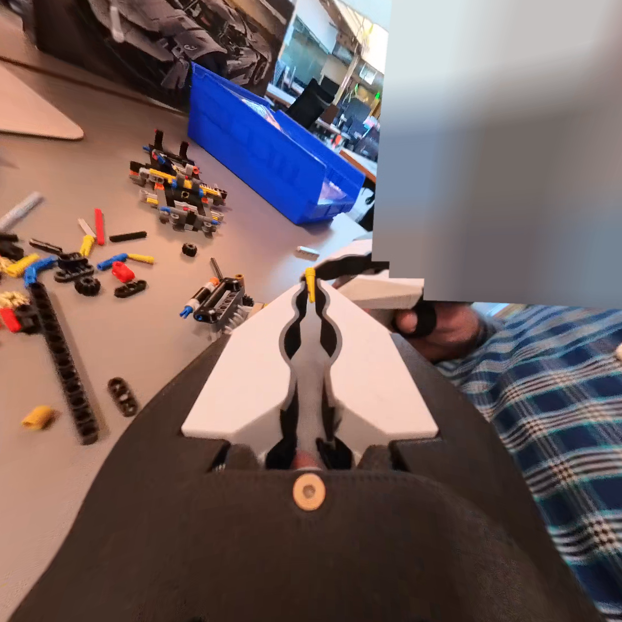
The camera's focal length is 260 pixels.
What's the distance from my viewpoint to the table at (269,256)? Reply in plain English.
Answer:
Somewhere near 329 mm.
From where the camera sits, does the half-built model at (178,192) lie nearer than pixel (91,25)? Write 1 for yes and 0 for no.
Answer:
1
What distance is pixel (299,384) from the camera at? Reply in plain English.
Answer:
About 214 mm from the camera.
